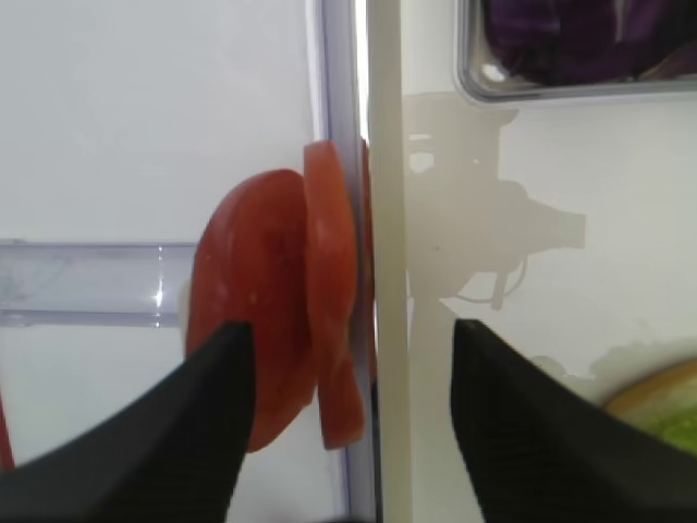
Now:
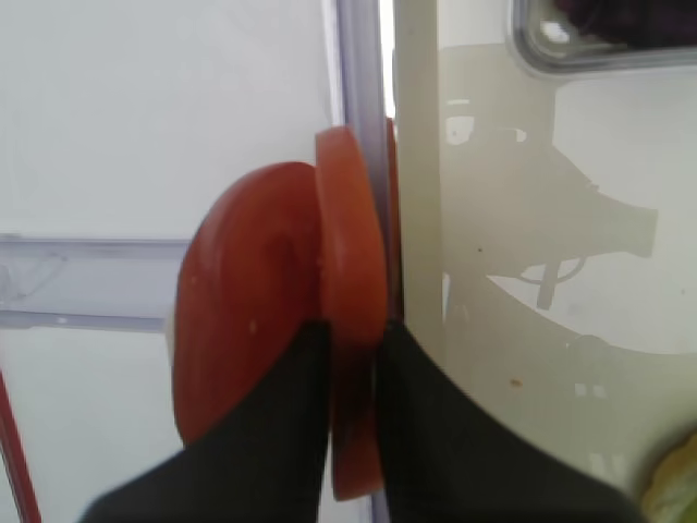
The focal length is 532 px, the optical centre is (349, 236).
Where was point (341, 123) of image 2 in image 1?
[322, 143]
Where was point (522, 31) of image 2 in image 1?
[466, 71]
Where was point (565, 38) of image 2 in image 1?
[501, 78]
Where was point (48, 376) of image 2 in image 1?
[45, 372]
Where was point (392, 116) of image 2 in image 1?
[365, 136]
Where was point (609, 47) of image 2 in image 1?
[532, 85]
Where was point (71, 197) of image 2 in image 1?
[78, 205]
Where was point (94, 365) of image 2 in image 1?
[90, 360]
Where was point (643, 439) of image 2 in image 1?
hidden
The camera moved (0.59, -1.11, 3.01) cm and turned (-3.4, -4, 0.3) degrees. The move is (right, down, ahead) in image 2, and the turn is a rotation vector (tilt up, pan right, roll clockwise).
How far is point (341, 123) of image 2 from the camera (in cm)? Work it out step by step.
In image 1: (322, 143)
Lens distortion: small
With the camera's turn undone = (322, 143) rotated by (3.4, 4, -0.3) degrees = (358, 110)
Disparity in x = 358 - 341 = 17 px
Pixels from centre = 358 - 349 = 9 px
Depth = (focal length · move right - pixels from centre · move ahead) / disparity = (532 · 0.59 - 9 · 3.01) / 17 = (313.88 - 27.09) / 17 = 286.79 / 17 = 16.9 cm
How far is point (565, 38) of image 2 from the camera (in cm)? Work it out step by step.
In image 1: (501, 78)
Lens distortion: small
With the camera's turn undone = (501, 78) rotated by (3.4, 4, -0.3) degrees = (545, 38)
Disparity in x = 545 - 565 = -20 px
Pixels from centre = 545 - 349 = 196 px
Depth = (focal length · move right - pixels from centre · move ahead) / disparity = (532 · 0.59 - 196 · 3.01) / (-20) = (313.88 - 589.96) / (-20) = -276.08 / (-20) = 13.8 cm
